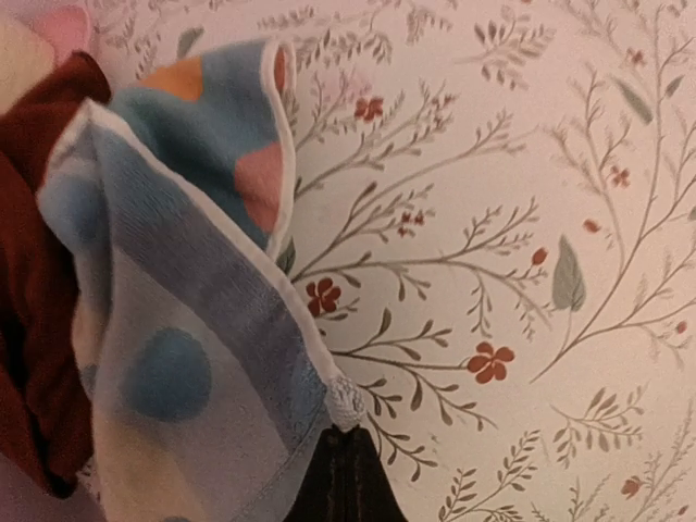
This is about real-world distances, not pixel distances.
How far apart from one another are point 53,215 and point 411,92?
6.74 inches

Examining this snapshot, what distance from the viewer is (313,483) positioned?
6.6cm

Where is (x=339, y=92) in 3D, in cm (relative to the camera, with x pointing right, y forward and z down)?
(-0.3, 17.1, -8.0)

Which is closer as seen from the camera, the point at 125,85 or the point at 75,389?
the point at 75,389

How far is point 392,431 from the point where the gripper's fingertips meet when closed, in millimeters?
56

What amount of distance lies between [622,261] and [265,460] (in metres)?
0.176

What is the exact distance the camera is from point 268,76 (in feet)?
0.479

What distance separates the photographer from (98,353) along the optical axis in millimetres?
124

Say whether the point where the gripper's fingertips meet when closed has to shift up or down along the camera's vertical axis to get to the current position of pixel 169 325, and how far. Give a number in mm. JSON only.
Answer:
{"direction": "up", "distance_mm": 26}

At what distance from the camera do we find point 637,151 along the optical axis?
0.142 metres

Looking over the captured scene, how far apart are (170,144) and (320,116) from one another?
0.073 m

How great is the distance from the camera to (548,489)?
0.411 feet

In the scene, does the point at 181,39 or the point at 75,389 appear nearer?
the point at 75,389

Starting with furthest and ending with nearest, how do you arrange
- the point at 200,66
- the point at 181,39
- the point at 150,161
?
the point at 181,39 > the point at 200,66 > the point at 150,161

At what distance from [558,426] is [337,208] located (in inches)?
5.41

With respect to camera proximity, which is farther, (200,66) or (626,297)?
(200,66)

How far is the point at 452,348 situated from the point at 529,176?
0.272 ft

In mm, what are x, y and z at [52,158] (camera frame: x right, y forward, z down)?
(-130, 126, -44)

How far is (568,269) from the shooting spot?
5.53 inches

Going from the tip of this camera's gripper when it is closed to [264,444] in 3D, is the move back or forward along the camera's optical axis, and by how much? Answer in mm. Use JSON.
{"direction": "forward", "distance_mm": 36}

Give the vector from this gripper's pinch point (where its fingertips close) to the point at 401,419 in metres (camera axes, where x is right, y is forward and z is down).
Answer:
(0.023, 0.049, 0.016)

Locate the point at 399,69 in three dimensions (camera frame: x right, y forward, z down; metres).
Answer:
(0.027, 0.168, -0.093)

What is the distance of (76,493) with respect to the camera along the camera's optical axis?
0.154 m

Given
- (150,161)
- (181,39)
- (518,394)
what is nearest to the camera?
(150,161)

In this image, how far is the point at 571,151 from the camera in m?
0.148

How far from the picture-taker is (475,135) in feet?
0.514

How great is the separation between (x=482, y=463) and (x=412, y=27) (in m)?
0.216
